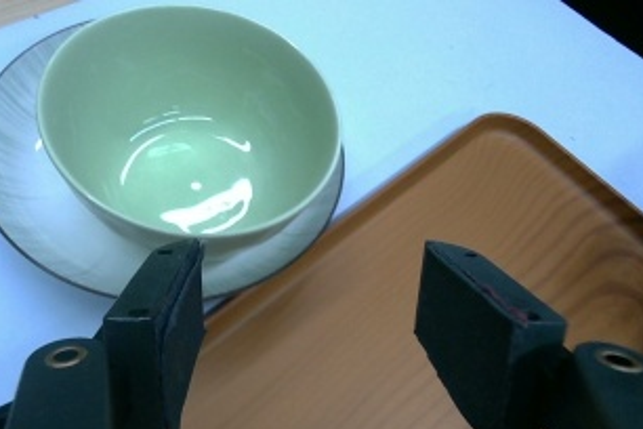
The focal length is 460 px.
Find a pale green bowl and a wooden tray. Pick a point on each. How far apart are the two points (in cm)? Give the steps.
Pale green bowl: at (190, 135), depth ~ 26.0 cm
Wooden tray: at (324, 423), depth ~ 20.6 cm
Offset in the image plane ~ 16.0 cm
Depth offset = 26.0 - 20.6 = 5.4 cm
Straight-line distance = sqrt(offset in the image plane**2 + depth offset**2) = sqrt(16.0**2 + 5.4**2) = 16.9 cm
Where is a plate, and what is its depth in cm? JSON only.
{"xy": [45, 221], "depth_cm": 21.7}
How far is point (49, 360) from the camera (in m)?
0.068
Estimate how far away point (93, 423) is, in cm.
5.5
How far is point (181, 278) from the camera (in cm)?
8.6
